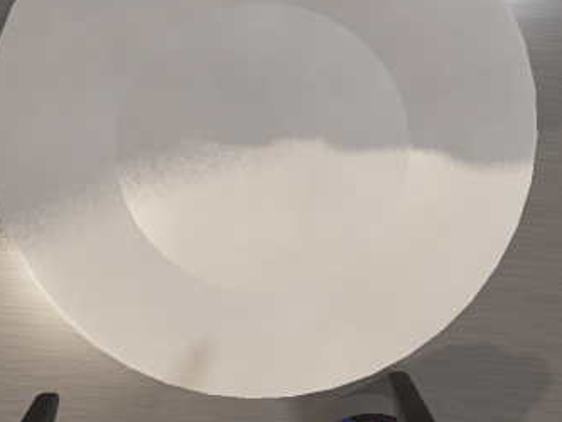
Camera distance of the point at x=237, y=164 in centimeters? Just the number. 23.7
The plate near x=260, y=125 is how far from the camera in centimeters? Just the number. 23.2
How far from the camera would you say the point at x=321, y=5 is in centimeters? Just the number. 21.7
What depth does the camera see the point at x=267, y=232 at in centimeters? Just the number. 24.9
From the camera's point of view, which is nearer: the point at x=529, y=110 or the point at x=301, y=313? point at x=529, y=110
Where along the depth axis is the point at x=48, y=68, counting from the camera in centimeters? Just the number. 20.7
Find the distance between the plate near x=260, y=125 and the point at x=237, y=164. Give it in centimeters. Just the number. 2.1
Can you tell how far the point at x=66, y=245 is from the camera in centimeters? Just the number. 23.3
